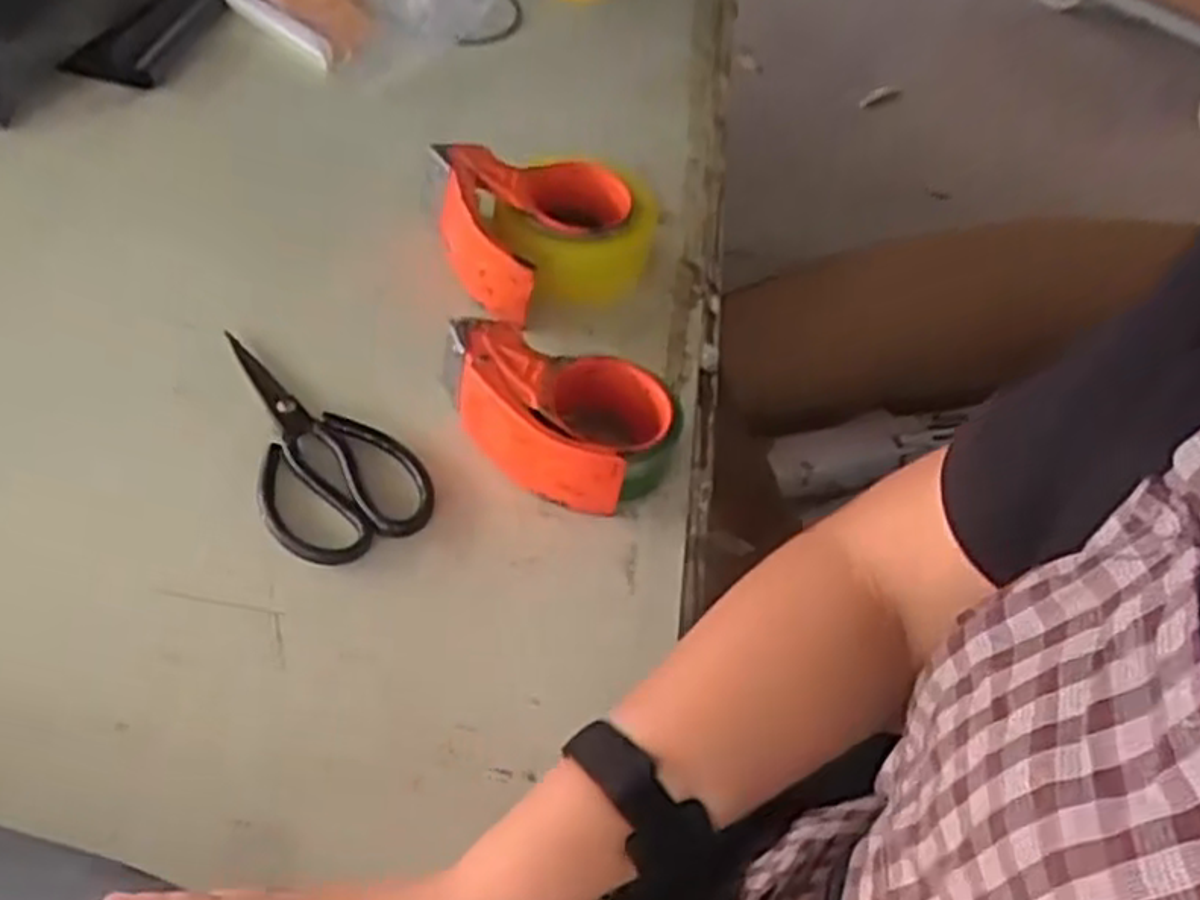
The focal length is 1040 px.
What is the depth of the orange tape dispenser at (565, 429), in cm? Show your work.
Edge pixels: (449, 374), (677, 441)
True size ≈ 15.4 cm
Size in pixels = √((677 - 449)² + (441 - 374)²) = 238 px
Depth = focal length × true size / size in pixels = 1040 × 15.4 / 238 = 67.3 cm
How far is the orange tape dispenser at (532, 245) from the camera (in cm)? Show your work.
Edge pixels: (439, 231), (656, 231)
True size ≈ 16.5 cm
Size in pixels = 656 - 439 = 217 px
Depth = focal length × true size / size in pixels = 1040 × 16.5 / 217 = 79.1 cm
